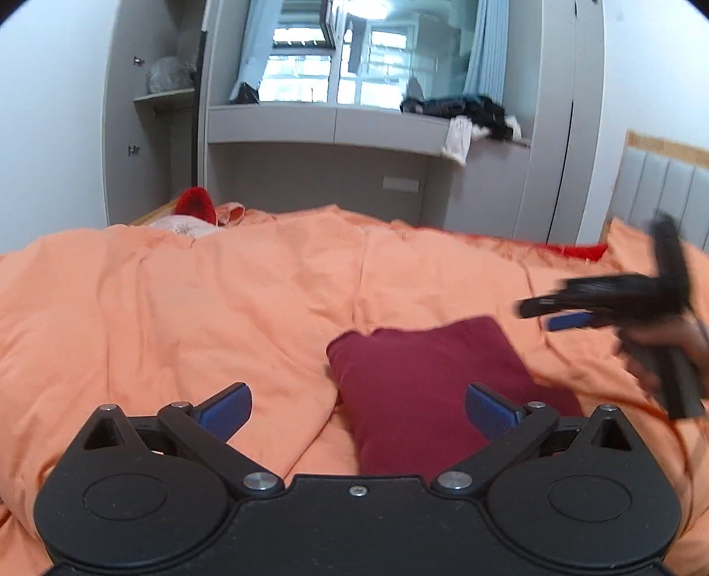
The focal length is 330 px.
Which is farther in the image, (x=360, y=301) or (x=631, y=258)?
(x=631, y=258)

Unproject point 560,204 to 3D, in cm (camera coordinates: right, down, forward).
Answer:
(141.0, -75.3, 196.1)

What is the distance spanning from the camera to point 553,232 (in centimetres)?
206.2

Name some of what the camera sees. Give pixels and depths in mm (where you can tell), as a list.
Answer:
- grey window bench [333, 129]
- orange bedcover [200, 301]: 457 mm
- folded dark red garment [426, 381]: 321 mm
- padded headboard [660, 186]

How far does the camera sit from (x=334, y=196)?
95.13 inches

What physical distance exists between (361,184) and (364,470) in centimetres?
240.8

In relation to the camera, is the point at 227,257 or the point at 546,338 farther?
the point at 227,257

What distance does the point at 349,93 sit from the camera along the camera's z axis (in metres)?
2.32

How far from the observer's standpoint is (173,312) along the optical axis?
0.42 m

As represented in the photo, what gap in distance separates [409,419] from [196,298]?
36.8cm

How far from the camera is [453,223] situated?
199.6 cm

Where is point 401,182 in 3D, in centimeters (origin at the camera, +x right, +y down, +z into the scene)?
(31.9, -98.5, 240.9)

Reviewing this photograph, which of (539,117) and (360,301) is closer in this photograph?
(360,301)

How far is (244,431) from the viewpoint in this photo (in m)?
0.27

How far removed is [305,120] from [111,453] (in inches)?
76.51

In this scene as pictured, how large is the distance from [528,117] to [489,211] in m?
0.74

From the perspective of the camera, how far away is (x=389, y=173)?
237.2cm

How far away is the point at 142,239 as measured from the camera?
70.2cm
